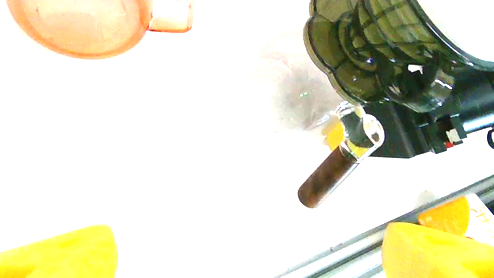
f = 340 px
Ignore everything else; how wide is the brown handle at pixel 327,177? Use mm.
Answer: 21 mm, roughly.
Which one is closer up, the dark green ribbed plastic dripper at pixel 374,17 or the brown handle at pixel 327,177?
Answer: The dark green ribbed plastic dripper is closest.
